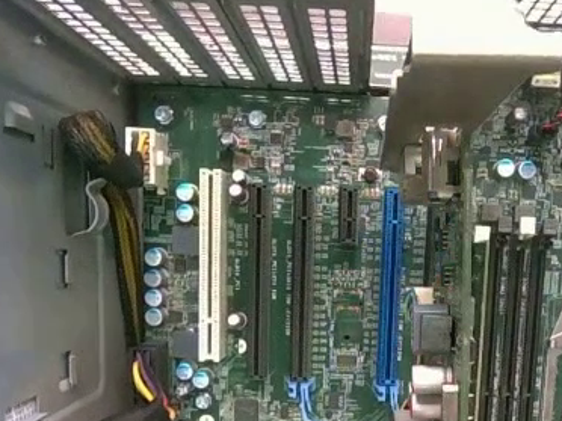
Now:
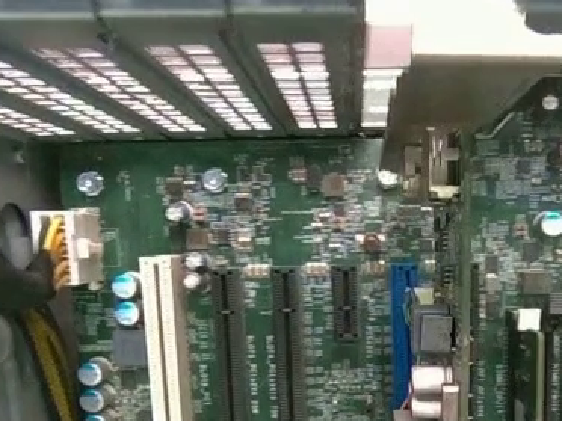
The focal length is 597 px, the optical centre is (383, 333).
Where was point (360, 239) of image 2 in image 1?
[362, 171]
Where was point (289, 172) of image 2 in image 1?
[312, 117]
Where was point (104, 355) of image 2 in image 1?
[163, 246]
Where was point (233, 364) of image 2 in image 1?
[261, 257]
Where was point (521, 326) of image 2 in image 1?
[476, 239]
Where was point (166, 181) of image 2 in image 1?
[221, 117]
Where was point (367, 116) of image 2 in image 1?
[373, 79]
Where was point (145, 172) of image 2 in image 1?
[206, 110]
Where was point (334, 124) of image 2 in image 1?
[349, 82]
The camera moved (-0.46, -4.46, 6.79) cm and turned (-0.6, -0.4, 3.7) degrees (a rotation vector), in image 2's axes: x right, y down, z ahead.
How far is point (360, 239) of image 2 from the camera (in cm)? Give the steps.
In image 1: (362, 171)
Lens distortion: small
Without the rotation = (362, 171) rotated by (0.6, 0.4, -3.7) degrees = (355, 166)
Disparity in y = 166 - 239 = -73 px
Pixels from centre = 166 - 333 = -167 px
Depth = (focal length · move down - pixels from centre · move ahead) / disparity = (597 · (-4.46) - (-167) · 6.79) / (-73) = (-2662.62 - (-1133.93)) / (-73) = -1528.69 / (-73) = 20.9 cm
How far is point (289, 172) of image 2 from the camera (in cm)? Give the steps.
In image 1: (312, 117)
Lens distortion: small
Without the rotation = (312, 117) rotated by (0.6, 0.4, -3.7) degrees = (302, 115)
Disparity in y = 115 - 172 = -57 px
Pixels from centre = 115 - 333 = -218 px
Depth = (focal length · move down - pixels from centre · move ahead) / disparity = (597 · (-4.46) - (-218) · 6.79) / (-57) = (-2662.62 - (-1480.22)) / (-57) = -1182.4 / (-57) = 20.7 cm
